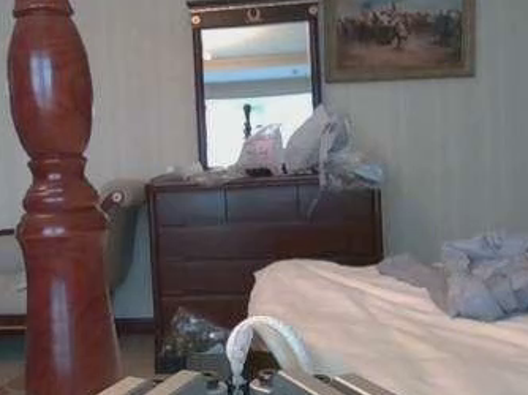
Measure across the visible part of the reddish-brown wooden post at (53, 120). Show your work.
True size ~ 6.9 cm
Endpoints: (15, 124), (91, 118)
Size in the image = sqrt((91 - 15)**2 + (124 - 118)**2) = 76 px
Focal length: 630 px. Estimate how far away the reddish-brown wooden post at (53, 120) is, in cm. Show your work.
Depth = focal length * true size / size in the image = 630 * 6.9 / 76 = 57.2 cm
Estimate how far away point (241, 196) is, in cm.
306.6
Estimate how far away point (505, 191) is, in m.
3.384
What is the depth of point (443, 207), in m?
3.428
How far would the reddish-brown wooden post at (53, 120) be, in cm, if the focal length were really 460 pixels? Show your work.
Depth = focal length * true size / size in the image = 460 * 6.9 / 76 = 41.8 cm
